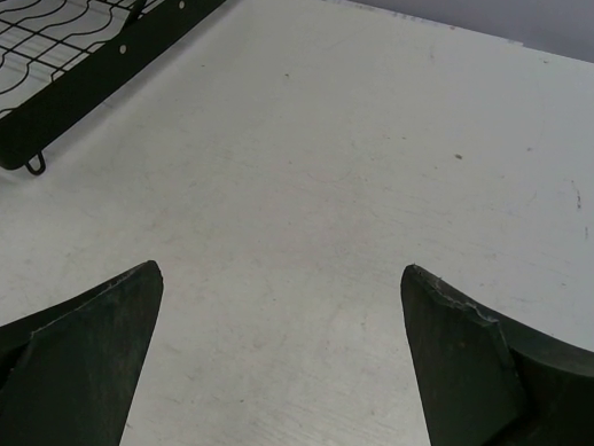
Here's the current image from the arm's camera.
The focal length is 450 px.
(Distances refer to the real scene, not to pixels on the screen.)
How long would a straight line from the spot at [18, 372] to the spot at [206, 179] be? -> 346 mm
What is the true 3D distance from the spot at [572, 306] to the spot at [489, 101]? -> 242 mm
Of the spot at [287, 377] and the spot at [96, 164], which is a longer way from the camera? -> the spot at [96, 164]
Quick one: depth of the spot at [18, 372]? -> 75 mm
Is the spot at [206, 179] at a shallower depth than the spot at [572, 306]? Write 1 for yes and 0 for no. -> 0
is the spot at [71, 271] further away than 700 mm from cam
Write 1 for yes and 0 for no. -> 0
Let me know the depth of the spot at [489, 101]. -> 484 mm
